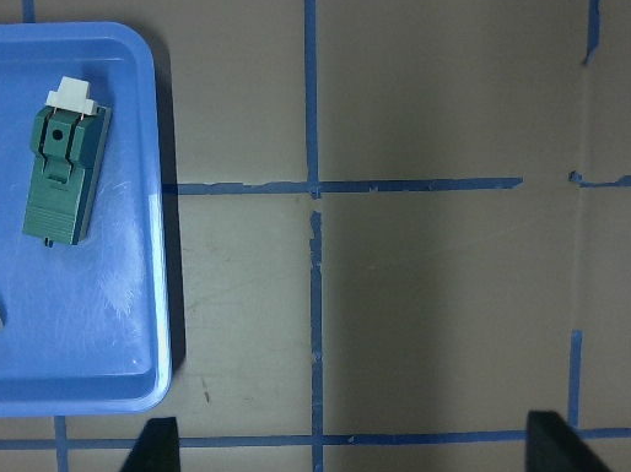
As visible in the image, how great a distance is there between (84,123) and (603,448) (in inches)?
21.69

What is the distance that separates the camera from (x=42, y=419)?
529 mm

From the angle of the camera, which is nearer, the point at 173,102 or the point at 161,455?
the point at 161,455

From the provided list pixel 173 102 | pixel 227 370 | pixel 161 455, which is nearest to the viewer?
pixel 161 455

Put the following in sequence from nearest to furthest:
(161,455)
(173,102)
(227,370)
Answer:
(161,455), (173,102), (227,370)

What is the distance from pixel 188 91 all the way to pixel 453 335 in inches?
12.72

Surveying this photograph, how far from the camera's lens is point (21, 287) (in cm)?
50.8

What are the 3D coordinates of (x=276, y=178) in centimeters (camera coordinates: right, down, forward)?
(-3.4, -5.1, 50.2)

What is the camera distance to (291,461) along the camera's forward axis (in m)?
0.541

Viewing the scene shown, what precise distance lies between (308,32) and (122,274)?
10.59 inches

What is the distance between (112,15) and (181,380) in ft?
1.080

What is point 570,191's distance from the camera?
0.510 meters

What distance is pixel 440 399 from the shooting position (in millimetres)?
536

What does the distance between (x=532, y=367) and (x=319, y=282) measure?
0.213 m

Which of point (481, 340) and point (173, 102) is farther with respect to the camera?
point (481, 340)

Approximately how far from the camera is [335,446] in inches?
21.28

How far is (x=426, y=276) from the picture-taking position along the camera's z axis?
518 millimetres

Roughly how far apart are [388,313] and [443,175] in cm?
13.4

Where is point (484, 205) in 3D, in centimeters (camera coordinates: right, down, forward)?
(15.0, -2.7, 51.0)

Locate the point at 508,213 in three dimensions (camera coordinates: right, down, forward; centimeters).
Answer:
(17.3, -2.0, 51.2)

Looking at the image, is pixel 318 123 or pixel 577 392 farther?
pixel 577 392

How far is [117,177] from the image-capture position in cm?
49.6

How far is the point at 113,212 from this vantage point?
500 millimetres
